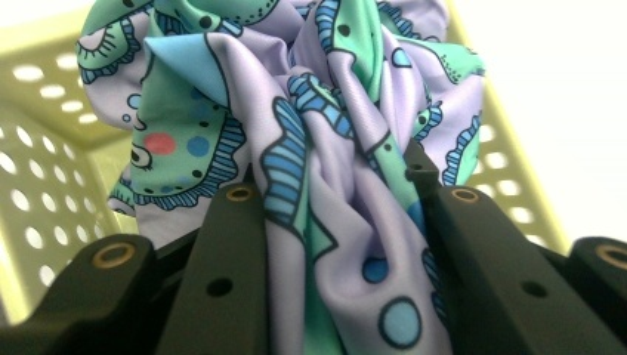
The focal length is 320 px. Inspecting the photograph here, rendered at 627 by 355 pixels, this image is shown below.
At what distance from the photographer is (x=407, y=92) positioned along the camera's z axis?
0.093 m

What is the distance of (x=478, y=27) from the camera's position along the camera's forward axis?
25.8 centimetres

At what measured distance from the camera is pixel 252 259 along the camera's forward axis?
60 millimetres

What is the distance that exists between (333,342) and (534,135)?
257mm

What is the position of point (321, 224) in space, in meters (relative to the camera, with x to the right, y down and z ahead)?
(0.002, 0.011, 0.073)

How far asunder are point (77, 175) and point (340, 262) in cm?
20.8

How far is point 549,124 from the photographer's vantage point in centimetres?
25.5

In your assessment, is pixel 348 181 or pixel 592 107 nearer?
pixel 348 181

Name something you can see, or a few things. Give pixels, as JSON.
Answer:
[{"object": "fabric", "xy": [326, 184]}]

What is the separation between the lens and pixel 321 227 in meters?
0.073

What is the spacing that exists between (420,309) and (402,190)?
0.093 ft

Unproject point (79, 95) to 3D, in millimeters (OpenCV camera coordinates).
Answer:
(-135, -47, 183)

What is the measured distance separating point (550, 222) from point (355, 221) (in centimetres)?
15.5

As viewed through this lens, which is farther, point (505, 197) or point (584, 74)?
point (584, 74)

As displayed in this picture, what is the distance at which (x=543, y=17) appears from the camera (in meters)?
0.272

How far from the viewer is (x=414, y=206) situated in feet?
0.260

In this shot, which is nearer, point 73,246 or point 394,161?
point 394,161

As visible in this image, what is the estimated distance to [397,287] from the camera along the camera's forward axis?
2.60 inches
